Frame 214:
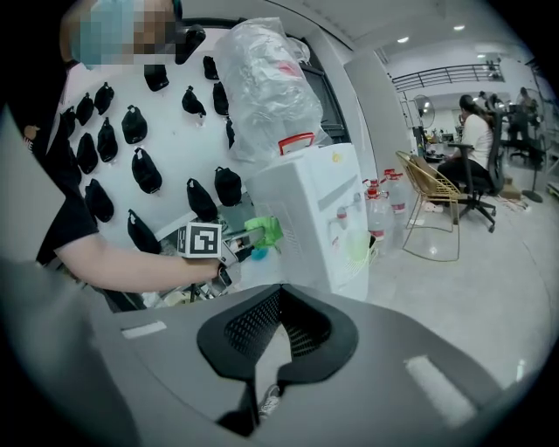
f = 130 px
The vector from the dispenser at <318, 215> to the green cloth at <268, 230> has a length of 14.2 centimetres.
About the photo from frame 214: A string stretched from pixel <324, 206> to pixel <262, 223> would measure 16.5 centimetres.
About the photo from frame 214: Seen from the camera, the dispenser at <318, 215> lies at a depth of 27.7 centimetres.
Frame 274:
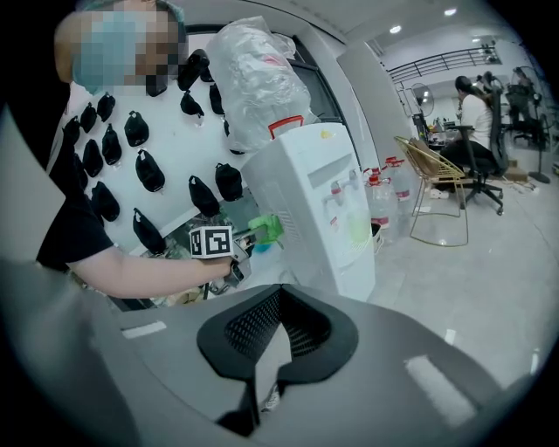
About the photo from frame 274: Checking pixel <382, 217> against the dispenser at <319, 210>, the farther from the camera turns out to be pixel <382, 217>.
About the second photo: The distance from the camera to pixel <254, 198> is 49.3 centimetres.
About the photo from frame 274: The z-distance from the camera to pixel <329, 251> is 33.2 centimetres.
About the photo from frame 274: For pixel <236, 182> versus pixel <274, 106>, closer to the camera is pixel <274, 106>.
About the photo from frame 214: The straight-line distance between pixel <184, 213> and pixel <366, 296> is 116.8 centimetres.
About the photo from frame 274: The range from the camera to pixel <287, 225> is 40.9 centimetres.
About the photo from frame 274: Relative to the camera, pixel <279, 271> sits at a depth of 66.3 centimetres.
